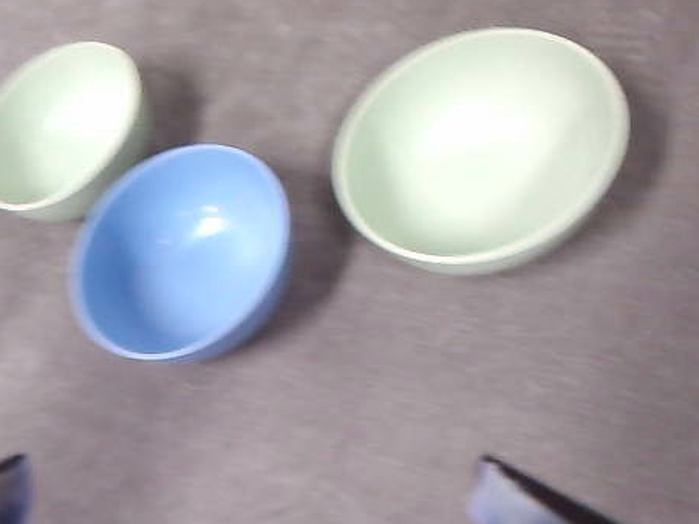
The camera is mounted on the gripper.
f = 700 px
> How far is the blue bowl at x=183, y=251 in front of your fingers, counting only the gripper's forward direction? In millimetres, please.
about 338 mm
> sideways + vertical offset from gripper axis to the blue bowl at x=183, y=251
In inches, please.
left by 1.8 in and down by 1.6 in
